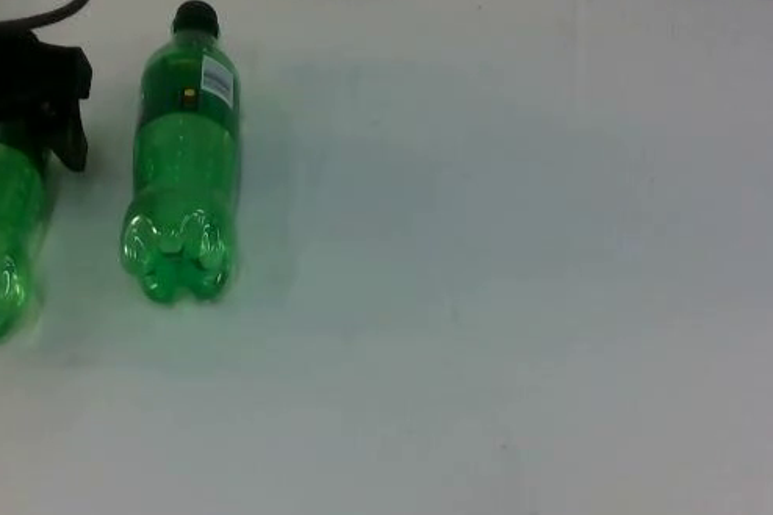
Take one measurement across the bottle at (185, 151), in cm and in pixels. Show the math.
Physical size ≈ 5.8 cm
Edge pixels: (134, 149), (237, 154)
Size in pixels = √((237 − 134)² + (154 − 149)²) = 103 px
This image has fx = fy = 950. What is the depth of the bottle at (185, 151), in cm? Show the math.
Depth = focal length × physical size / size in pixels = 950 × 5.8 / 103 = 53.5 cm
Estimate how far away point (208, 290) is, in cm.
51.2
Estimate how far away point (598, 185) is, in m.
0.574
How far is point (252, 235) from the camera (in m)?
0.555
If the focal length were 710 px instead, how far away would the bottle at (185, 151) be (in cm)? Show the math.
Depth = focal length × physical size / size in pixels = 710 × 5.8 / 103 = 40.0 cm
